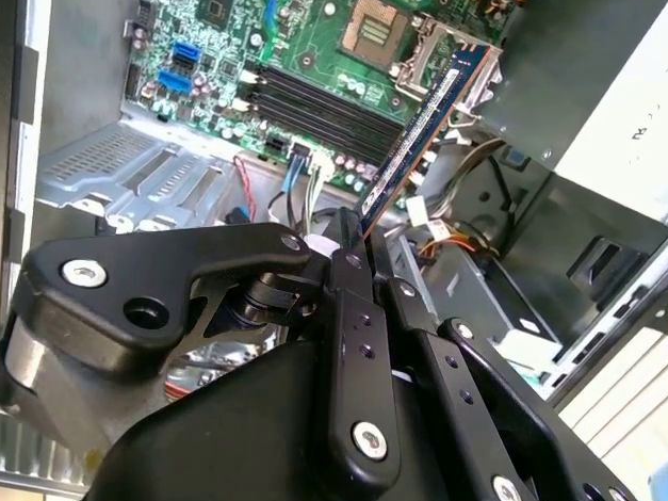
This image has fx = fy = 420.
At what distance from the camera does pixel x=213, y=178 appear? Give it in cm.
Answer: 31.3 cm.
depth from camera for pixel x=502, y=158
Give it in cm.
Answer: Close to 36.2 cm.
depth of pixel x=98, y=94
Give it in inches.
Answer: Approximately 11.3 in.
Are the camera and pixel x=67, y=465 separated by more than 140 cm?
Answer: No.
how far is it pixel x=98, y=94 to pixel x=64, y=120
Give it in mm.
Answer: Somewhere around 42 mm.
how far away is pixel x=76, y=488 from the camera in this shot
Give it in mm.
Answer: About 597 mm from the camera.
